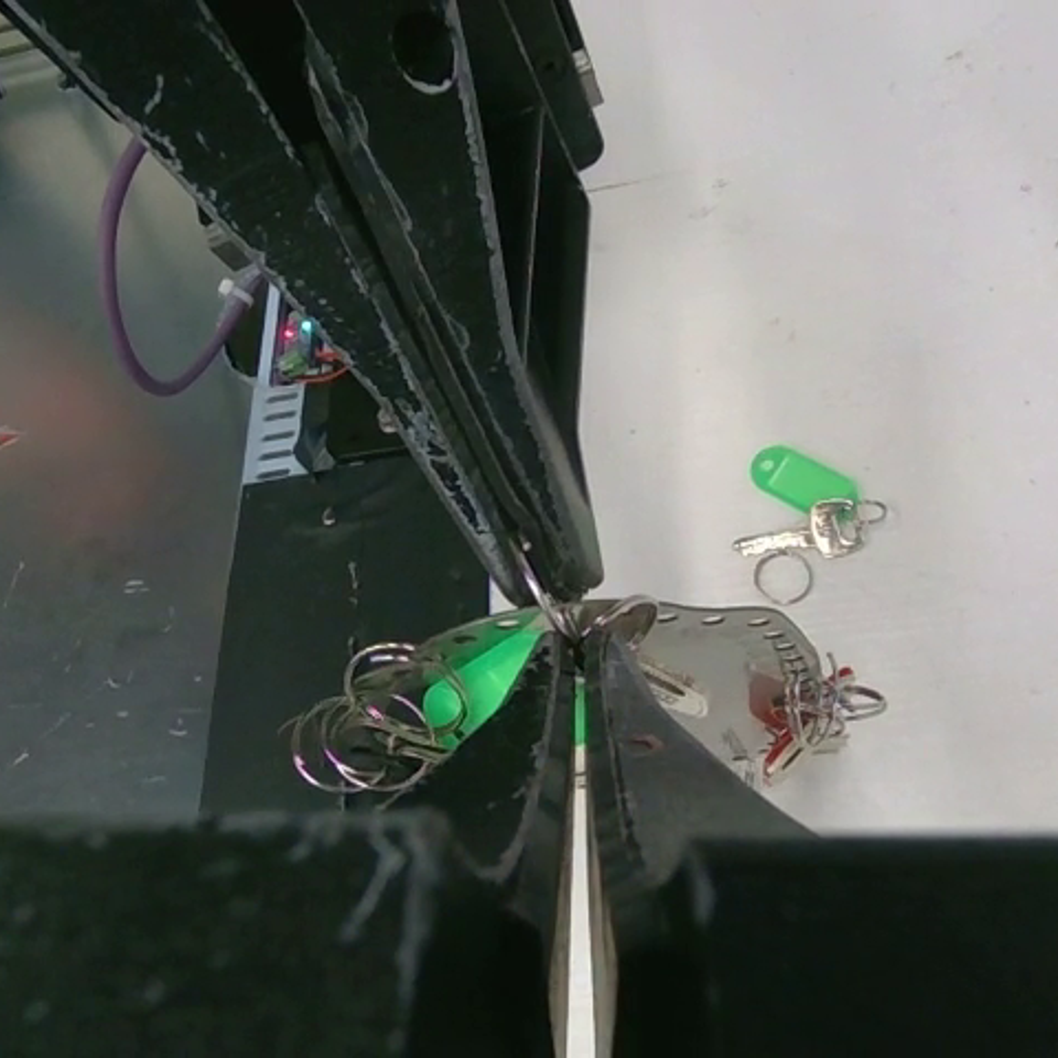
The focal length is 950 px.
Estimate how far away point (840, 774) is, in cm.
35.3
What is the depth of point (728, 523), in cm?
40.6
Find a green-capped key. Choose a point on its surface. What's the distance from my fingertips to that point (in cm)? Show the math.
Where the fingertips would meet: at (582, 651), depth ≈ 14.9 cm
Green-capped key: at (785, 472), depth ≈ 40.8 cm
Forward = object depth - fingertip depth = 40.8 - 14.9 = 25.9 cm
Right of the fingertips ≈ 8.5 cm
Down from the fingertips ≈ -4.5 cm
Straight-line distance = √(forward² + right² + down²) = √(25.9² + 8.5² + (-4.5)²) = 27.6 cm
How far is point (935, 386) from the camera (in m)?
0.41
